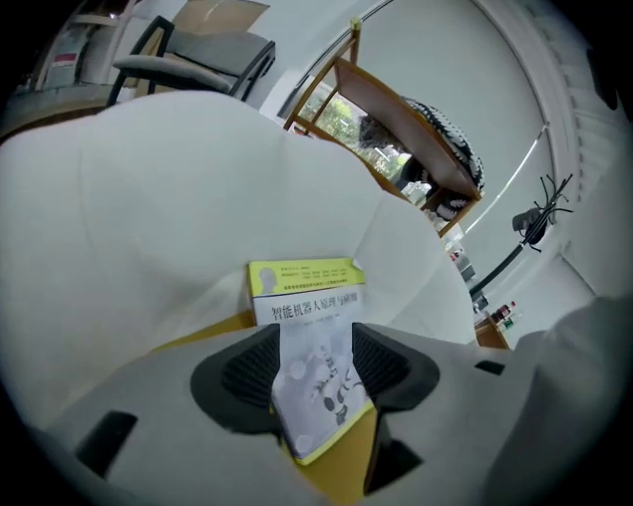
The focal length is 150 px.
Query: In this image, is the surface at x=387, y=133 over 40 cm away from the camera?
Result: Yes.
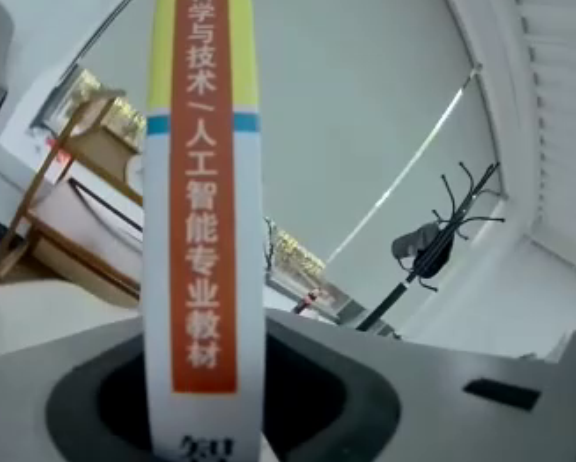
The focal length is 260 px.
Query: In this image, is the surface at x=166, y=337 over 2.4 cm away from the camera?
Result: Yes.
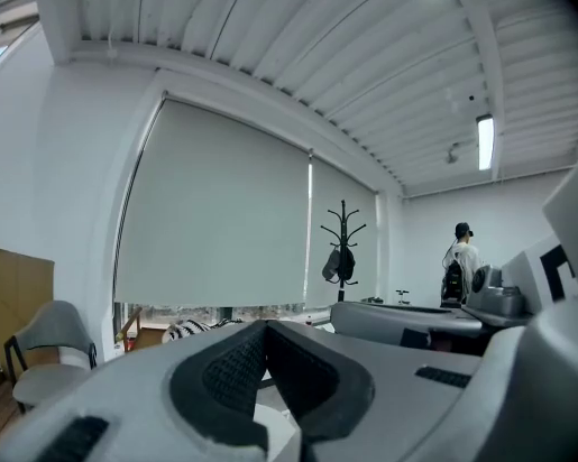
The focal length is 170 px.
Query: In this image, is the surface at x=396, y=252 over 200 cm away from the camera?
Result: Yes.
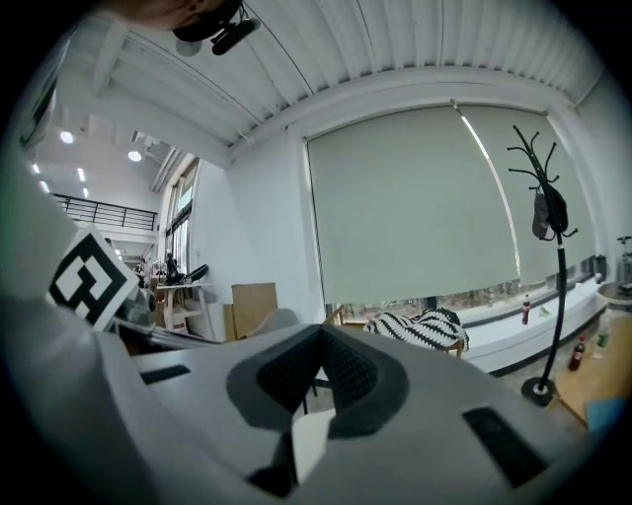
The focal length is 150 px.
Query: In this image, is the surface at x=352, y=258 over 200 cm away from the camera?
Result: No.
